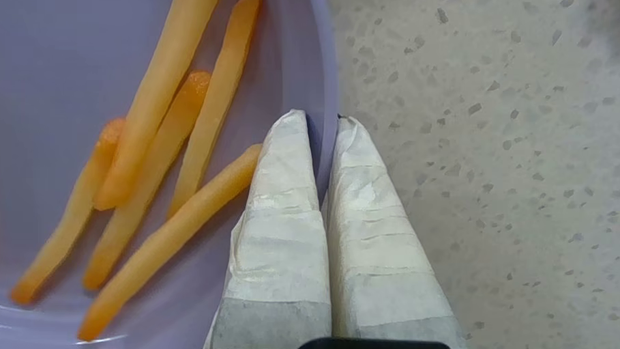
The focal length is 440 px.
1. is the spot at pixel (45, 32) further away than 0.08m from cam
yes
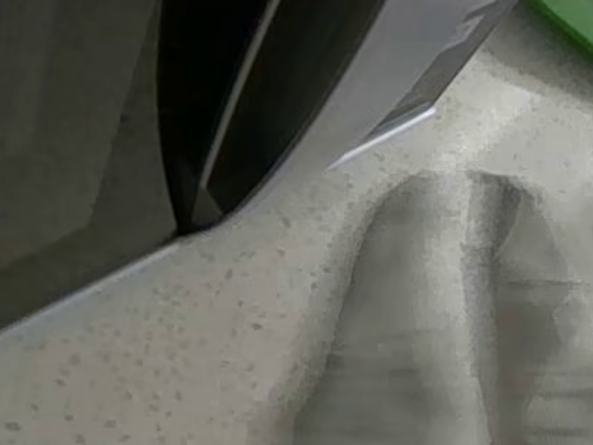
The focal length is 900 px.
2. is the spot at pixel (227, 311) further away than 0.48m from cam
no
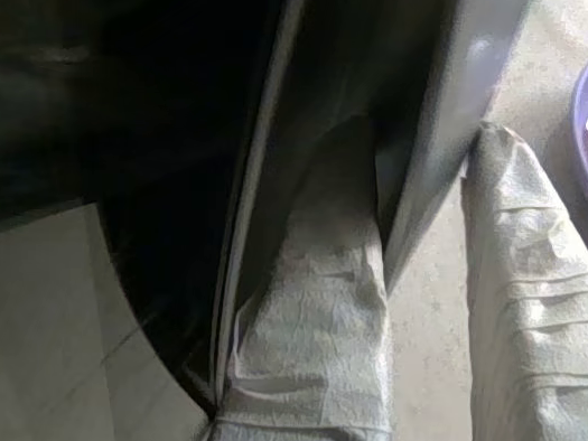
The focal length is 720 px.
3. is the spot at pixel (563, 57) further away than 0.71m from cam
no
